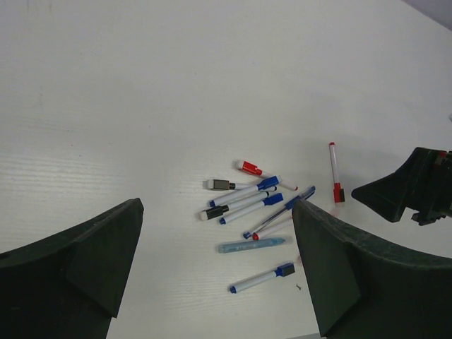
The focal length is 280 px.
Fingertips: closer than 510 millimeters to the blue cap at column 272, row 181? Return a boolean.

True

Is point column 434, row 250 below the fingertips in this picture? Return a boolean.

True

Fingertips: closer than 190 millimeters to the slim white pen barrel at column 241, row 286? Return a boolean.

False

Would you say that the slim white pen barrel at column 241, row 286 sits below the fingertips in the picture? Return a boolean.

True

